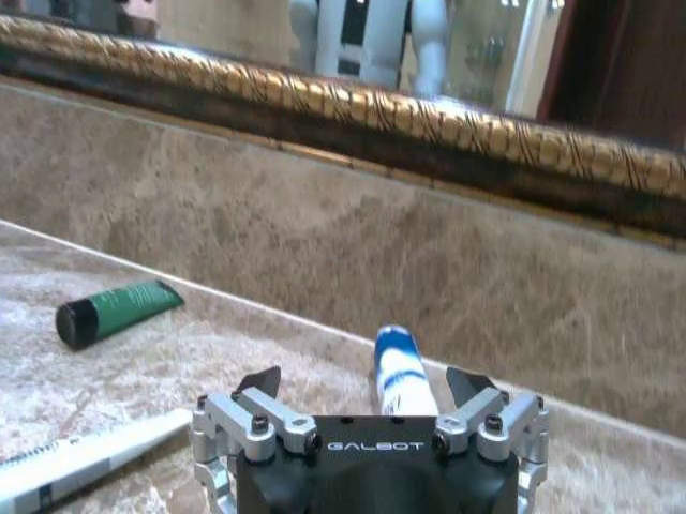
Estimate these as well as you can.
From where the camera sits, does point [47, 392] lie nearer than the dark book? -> can't see any dark book
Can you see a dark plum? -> no
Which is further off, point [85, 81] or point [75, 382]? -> point [85, 81]
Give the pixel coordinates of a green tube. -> [116, 308]
